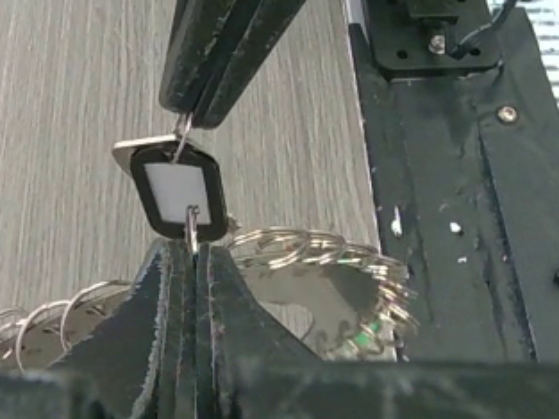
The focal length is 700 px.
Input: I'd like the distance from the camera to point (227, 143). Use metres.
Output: 0.371 metres
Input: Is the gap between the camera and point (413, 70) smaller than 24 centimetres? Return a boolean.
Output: false
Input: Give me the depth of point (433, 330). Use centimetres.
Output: 32.9 centimetres
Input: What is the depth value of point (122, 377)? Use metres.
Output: 0.079 metres
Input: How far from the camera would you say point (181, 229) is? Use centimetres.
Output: 17.6 centimetres
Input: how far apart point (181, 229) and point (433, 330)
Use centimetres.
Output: 18.6 centimetres
